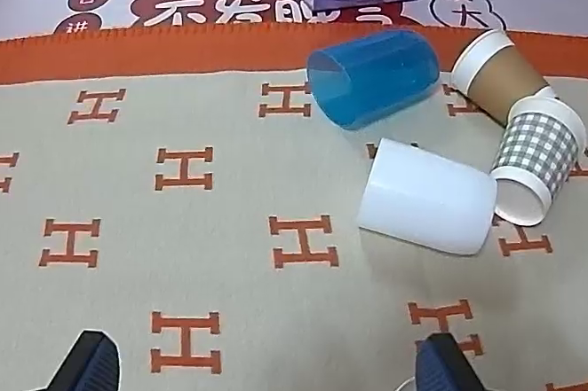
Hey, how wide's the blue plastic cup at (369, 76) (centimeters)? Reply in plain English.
The span of the blue plastic cup at (369, 76) from edge to edge is 7 cm.
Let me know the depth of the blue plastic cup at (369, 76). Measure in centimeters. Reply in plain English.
The range from the camera to the blue plastic cup at (369, 76) is 44 cm.
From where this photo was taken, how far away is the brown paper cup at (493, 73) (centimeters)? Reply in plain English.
The estimated depth of the brown paper cup at (493, 73) from the camera is 45 cm.
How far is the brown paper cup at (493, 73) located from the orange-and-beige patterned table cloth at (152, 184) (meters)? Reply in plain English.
The orange-and-beige patterned table cloth at (152, 184) lies at a distance from the brown paper cup at (493, 73) of about 0.31 m.
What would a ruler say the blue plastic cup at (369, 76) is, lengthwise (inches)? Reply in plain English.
The overall length of the blue plastic cup at (369, 76) works out to 5 in.
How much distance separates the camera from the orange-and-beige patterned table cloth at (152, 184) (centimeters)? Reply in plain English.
Looking through the camera, the orange-and-beige patterned table cloth at (152, 184) is about 44 cm away.
